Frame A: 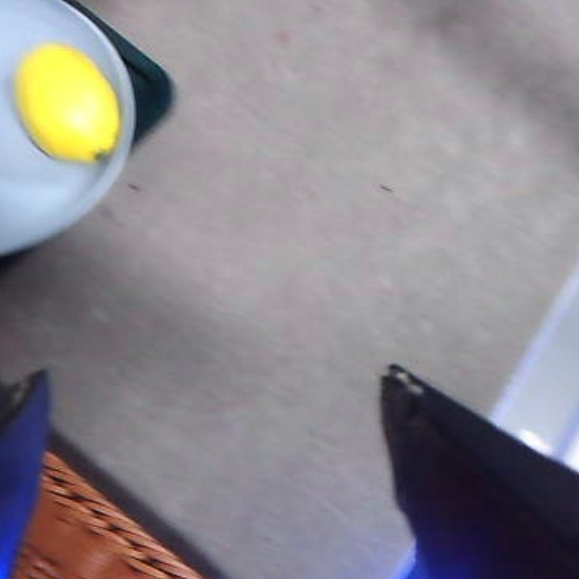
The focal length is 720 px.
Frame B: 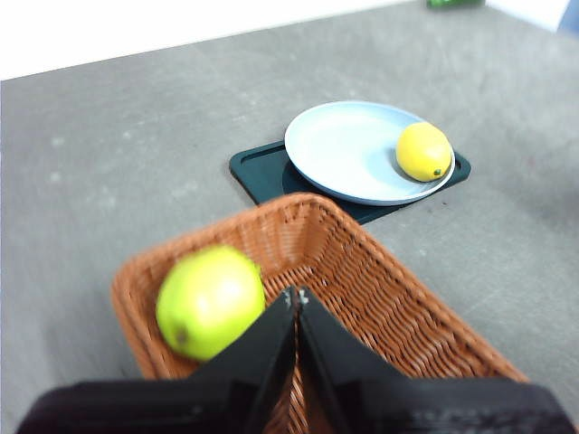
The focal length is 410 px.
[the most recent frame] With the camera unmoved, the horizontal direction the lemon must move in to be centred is left.
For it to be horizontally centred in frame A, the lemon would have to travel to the right.
